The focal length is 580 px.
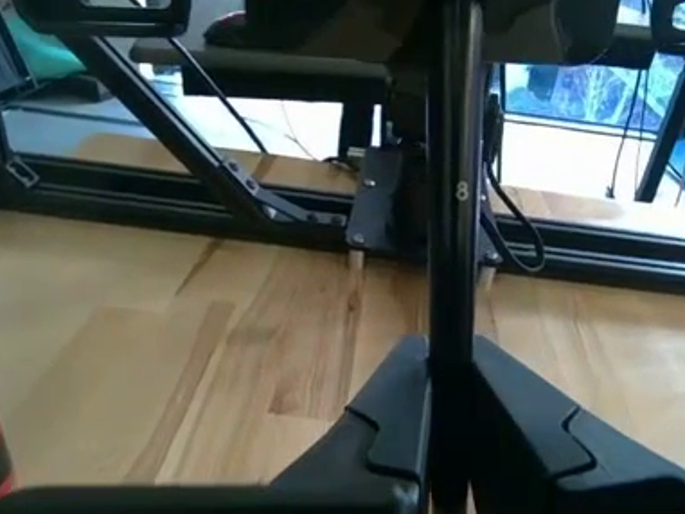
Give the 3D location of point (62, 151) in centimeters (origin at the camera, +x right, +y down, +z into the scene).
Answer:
(-26.6, -10.1, 58.1)

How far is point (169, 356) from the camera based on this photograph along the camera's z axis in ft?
1.21

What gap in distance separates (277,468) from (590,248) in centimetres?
34.5

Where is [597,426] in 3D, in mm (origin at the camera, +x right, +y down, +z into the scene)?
(30, 20, 65)

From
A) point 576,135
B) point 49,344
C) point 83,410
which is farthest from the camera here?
point 576,135

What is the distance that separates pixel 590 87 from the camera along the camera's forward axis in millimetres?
3203

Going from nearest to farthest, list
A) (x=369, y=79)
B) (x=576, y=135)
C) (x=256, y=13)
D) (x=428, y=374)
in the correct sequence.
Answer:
(x=428, y=374) < (x=256, y=13) < (x=369, y=79) < (x=576, y=135)

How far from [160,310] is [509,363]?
0.35 m

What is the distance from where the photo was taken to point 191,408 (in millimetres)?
335

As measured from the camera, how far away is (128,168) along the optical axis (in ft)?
1.78

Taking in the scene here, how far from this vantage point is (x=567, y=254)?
1.579 ft

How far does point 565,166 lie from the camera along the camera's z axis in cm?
287.7

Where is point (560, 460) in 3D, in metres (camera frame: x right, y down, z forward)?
(0.023, 0.021, 0.059)

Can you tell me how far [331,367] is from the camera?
0.37m

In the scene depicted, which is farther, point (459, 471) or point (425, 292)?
point (425, 292)

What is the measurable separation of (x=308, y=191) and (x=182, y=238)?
0.12 metres

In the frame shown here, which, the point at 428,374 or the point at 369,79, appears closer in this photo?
the point at 428,374

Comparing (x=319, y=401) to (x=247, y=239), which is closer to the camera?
(x=319, y=401)

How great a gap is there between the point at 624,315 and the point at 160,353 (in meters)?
0.34

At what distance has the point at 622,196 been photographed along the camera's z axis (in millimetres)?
2604

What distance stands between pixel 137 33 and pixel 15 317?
1.009 ft

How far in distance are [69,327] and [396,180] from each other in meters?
0.27

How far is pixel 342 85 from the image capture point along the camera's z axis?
0.77 metres
